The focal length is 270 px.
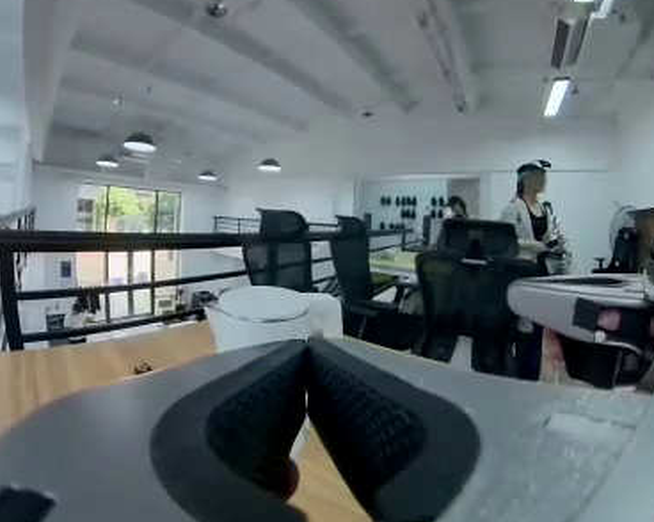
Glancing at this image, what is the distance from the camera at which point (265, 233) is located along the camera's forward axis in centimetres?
133.9

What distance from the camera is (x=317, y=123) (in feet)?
19.48

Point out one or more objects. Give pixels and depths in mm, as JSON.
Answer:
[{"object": "kettle", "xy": [269, 316], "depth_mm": 344}]

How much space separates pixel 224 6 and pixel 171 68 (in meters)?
2.79

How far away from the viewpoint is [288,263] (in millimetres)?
1488

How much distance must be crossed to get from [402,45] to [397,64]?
0.56m

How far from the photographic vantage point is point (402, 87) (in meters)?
4.24

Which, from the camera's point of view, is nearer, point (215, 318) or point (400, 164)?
point (215, 318)

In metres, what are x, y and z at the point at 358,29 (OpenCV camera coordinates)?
(0.453, -2.900, 2.605)

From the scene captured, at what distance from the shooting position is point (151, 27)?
2294mm

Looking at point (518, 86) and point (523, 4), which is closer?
point (523, 4)

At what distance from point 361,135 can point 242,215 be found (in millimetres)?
3618

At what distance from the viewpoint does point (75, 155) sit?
4508mm

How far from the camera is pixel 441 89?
160.63 inches

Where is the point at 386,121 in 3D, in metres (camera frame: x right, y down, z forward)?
(1.349, -2.986, 5.265)

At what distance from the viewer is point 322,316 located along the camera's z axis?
0.42m

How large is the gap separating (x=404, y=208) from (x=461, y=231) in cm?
480.6

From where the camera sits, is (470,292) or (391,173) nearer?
(470,292)
